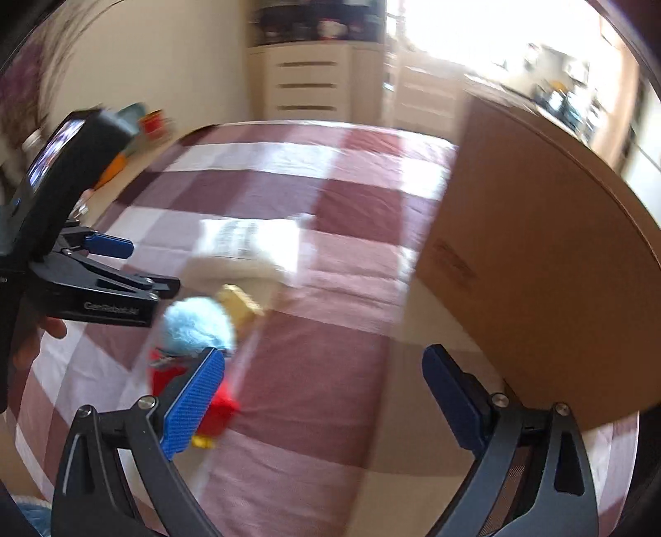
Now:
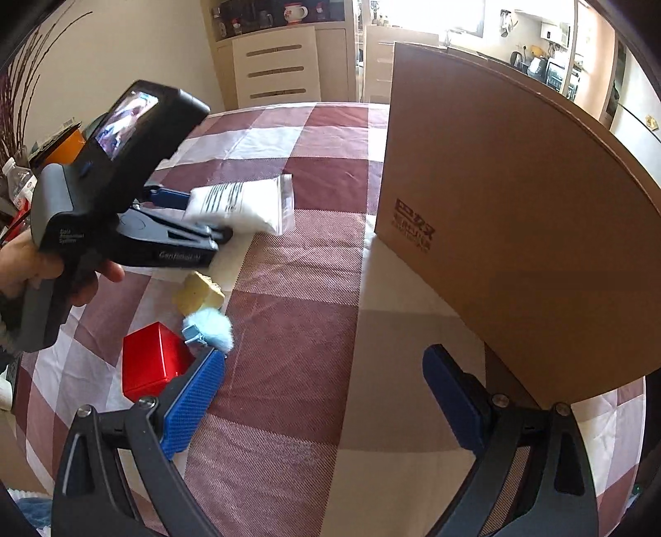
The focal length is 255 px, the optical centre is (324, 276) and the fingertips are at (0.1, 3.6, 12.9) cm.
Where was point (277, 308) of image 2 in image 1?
[315, 332]
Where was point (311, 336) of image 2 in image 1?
[349, 363]
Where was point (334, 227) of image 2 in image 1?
[370, 256]
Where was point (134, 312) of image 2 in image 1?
[159, 317]
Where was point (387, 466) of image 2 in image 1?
[410, 488]
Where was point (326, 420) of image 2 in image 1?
[358, 445]
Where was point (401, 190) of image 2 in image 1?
[449, 232]
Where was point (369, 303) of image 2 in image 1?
[406, 337]
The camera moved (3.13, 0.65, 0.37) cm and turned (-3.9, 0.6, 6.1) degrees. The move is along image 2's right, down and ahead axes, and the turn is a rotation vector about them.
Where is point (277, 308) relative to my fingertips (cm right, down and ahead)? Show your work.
Same point in image 1: (315, 332)
Lens distortion: small
With the camera's turn undone = (315, 332) rotated by (3.9, -0.6, -6.1) degrees = (317, 315)
Disparity in x = 317 − 277 = 40 px
Pixels from centre = 317 − 324 = -7 px
Depth = (focal length × move right − pixels from centre × move ahead) / disparity = (255 × 3.13 − (-7) × 0.37) / 40 = (798.15 − (-2.59)) / 40 = 800.74 / 40 = 20.0 cm
Right of the camera = (x − centre x) × depth / focal length = (277 − 324) × 20.0 / 255 = -3.7 cm
Down from the camera = (y − centre y) × depth / focal length = (308 − 276) × 20.0 / 255 = 2.5 cm
From the fingertips = (right, down, depth) − fingertips = (-3.7, 2.5, 20.0) − (0.1, 3.6, 12.9) = (-3.8, -1.1, 7.1) cm
Between the fingers? no
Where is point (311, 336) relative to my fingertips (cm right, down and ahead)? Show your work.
Same point in image 1: (349, 363)
Lens distortion: small
With the camera's turn undone = (349, 363) rotated by (3.9, -0.6, -6.1) degrees = (354, 341)
Disparity in x = 354 − 311 = 43 px
Pixels from centre = 354 − 324 = 30 px
Depth = (focal length × move right − pixels from centre × move ahead) / disparity = (255 × 3.13 − 30 × 0.37) / 43 = (798.15 − 11.1) / 43 = 787.05 / 43 = 18.3 cm
Right of the camera ≈ -0.9 cm
Down from the camera ≈ 4.5 cm
From the fingertips = (right, down, depth) − fingertips = (-0.9, 4.5, 18.3) − (0.1, 3.6, 12.9) = (-1.0, 0.9, 5.4) cm
Between the fingers? no
